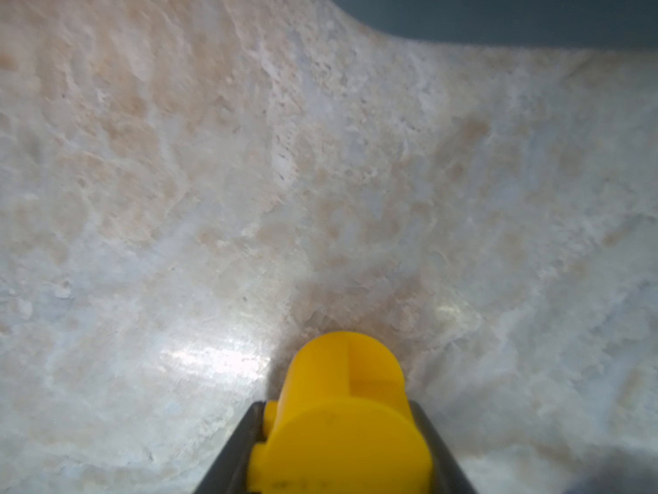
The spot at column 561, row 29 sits 7 cm from the camera.
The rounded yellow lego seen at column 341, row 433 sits 7 cm from the camera.
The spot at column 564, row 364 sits 9 cm from the camera.
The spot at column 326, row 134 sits 9 cm from the camera.
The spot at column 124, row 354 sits 10 cm from the camera.
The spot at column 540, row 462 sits 10 cm from the camera.
